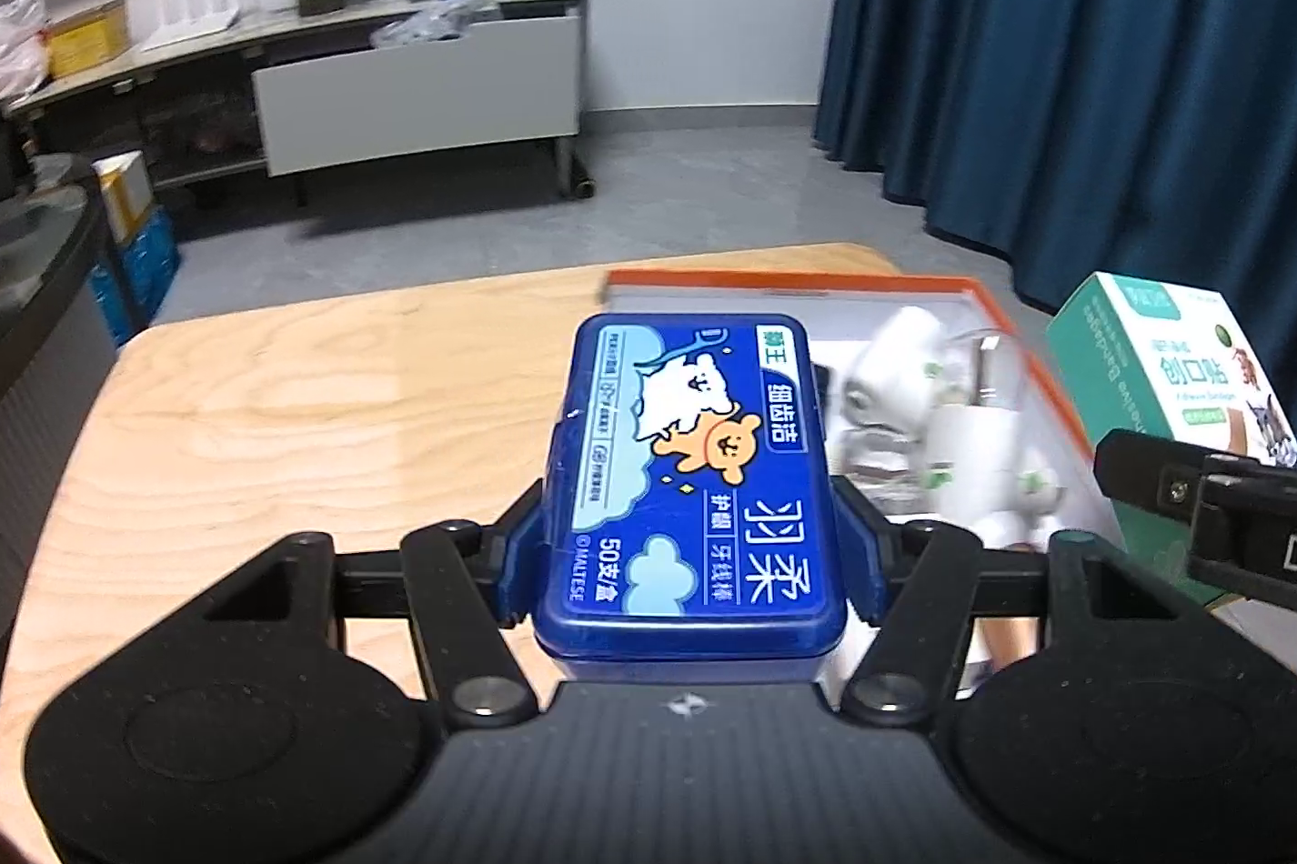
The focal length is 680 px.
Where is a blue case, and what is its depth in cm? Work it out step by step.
Position in the image: (691, 527)
Opposite edges: (546, 487), (829, 487)
Span in pixels = 829 - 546 = 283 px
True span: about 5.5 cm
Distance = focal length * true span / span in pixels = 680 * 5.5 / 283 = 13.2 cm
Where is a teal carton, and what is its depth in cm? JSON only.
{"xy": [1156, 359], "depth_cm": 16.0}
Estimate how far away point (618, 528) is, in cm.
12.1
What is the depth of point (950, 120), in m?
1.28
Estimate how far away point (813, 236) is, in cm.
129.4
